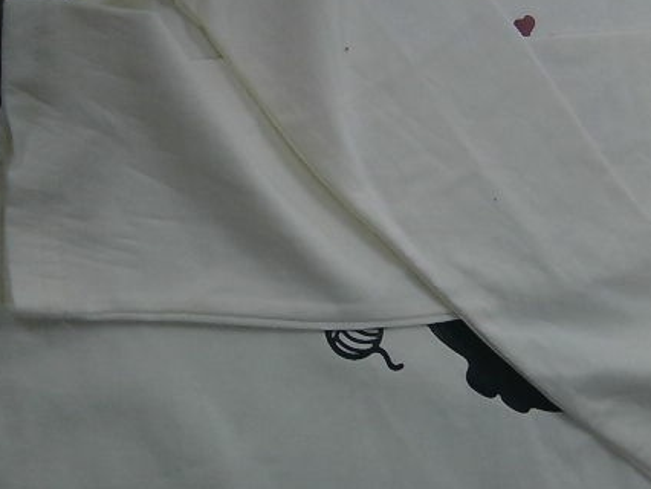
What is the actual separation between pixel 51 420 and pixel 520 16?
0.30 meters

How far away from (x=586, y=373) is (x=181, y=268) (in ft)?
0.75

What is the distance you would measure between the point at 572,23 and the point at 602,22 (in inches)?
1.00

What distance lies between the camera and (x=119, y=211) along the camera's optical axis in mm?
278

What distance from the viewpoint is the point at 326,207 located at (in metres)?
0.32

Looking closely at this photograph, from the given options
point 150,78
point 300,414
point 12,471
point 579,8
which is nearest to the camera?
point 12,471

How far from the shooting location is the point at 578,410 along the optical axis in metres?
0.38

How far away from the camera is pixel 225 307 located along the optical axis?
0.969 feet

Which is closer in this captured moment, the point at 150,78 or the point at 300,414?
the point at 150,78

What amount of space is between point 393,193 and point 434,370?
0.09m

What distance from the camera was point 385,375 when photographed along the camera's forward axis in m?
0.33

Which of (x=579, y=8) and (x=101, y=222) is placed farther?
(x=579, y=8)

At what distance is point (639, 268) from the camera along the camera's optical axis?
405mm

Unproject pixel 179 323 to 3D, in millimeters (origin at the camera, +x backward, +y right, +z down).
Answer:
(-287, -58, 31)

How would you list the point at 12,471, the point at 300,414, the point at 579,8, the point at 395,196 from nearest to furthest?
1. the point at 12,471
2. the point at 300,414
3. the point at 395,196
4. the point at 579,8

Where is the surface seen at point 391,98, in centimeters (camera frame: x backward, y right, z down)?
(-33.5, 3.2, -6.9)

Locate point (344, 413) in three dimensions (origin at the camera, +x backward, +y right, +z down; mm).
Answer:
(-318, 9, 75)

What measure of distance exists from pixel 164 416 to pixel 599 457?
0.24m

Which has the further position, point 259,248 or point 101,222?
point 259,248

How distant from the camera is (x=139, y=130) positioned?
281 mm

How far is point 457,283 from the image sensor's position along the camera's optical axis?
1.134 feet

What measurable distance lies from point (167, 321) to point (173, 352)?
0.041 feet

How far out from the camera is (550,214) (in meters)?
0.38
